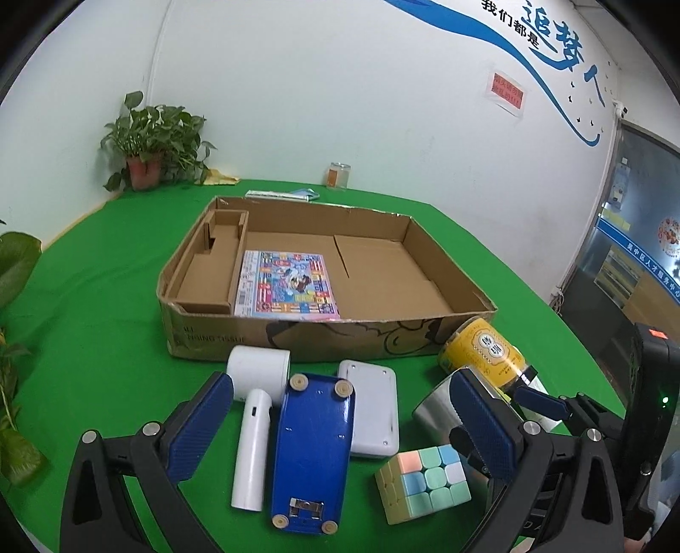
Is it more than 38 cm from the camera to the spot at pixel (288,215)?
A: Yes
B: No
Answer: A
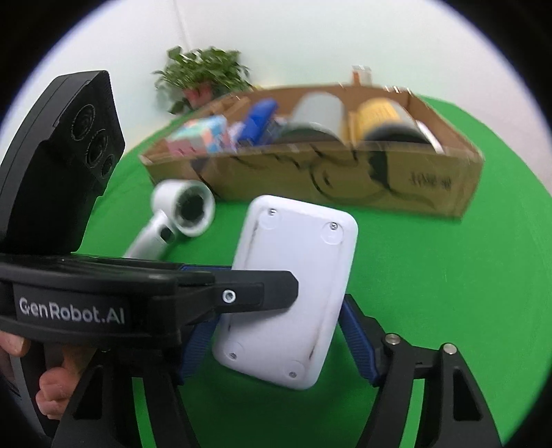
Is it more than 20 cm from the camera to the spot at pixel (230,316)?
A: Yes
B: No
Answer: B
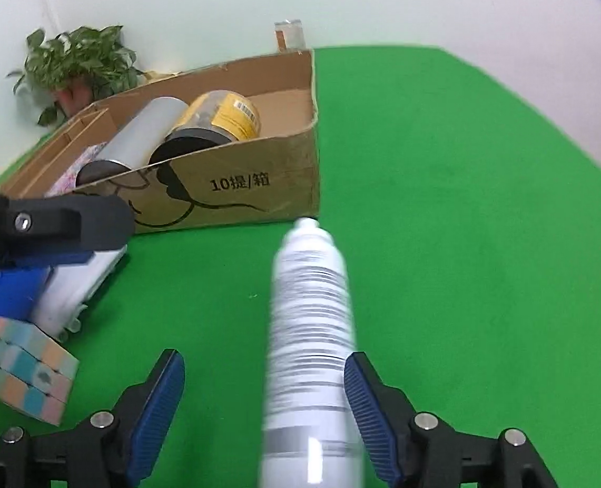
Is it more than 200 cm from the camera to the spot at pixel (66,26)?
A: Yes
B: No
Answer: B
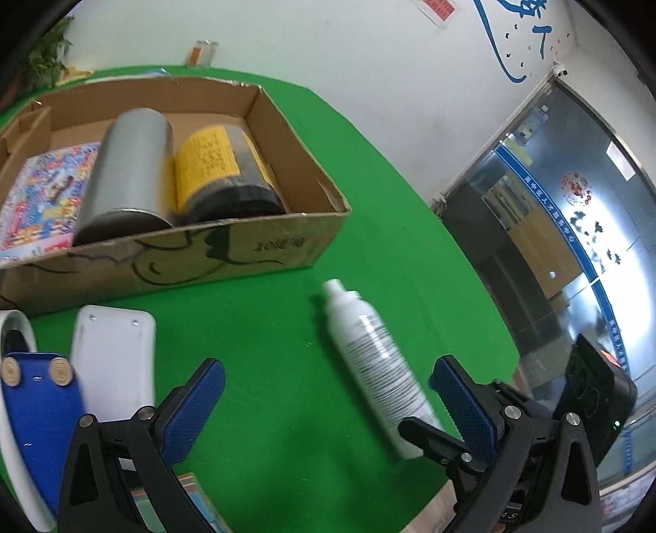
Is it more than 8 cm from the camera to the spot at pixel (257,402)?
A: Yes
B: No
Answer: A
